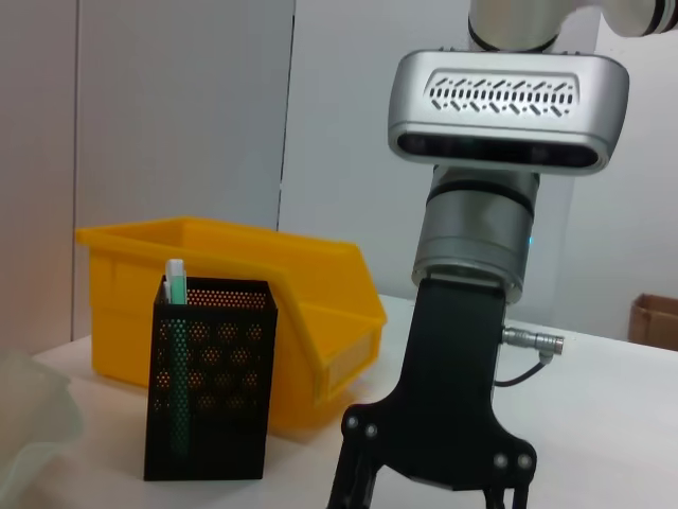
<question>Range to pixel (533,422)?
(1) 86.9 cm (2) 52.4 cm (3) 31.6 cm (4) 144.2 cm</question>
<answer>2</answer>
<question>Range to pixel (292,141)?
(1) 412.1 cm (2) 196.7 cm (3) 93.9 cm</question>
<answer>3</answer>
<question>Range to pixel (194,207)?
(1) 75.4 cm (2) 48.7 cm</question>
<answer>1</answer>
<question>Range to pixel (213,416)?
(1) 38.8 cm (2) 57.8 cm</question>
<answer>1</answer>
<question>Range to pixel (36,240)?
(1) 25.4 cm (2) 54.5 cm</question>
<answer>2</answer>
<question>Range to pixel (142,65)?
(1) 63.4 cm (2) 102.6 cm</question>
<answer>1</answer>
